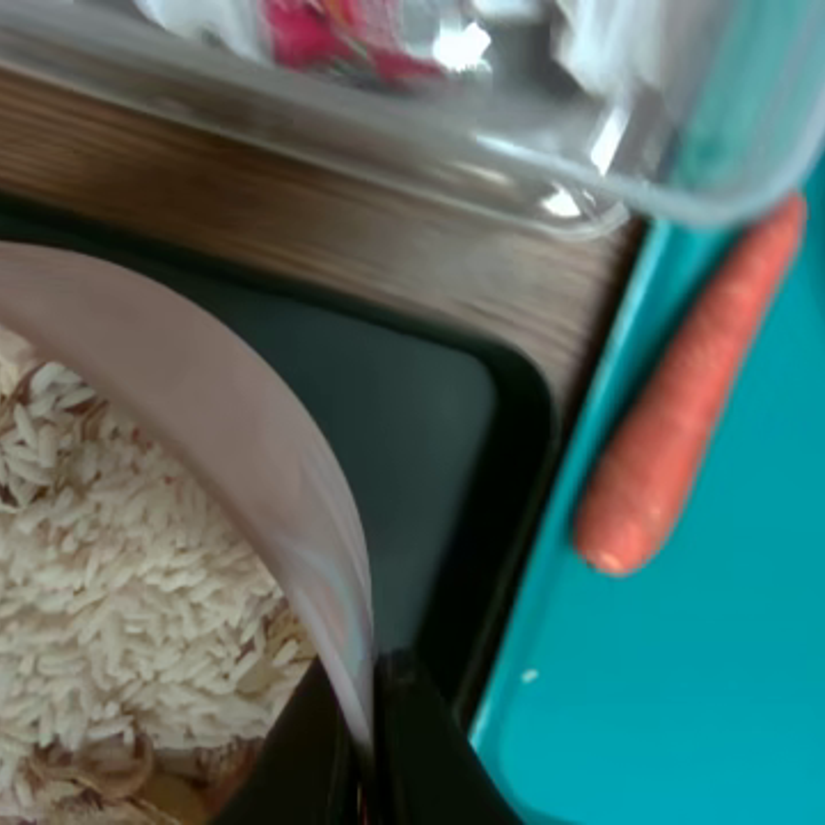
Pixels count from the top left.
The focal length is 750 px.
**If the orange carrot were knocked straight sideways toward the farther of the photo's left and right edges, which edge would it head for, right or left?**
left

**If this photo were flipped horizontally, which side would the orange carrot be on, left or right?**
left

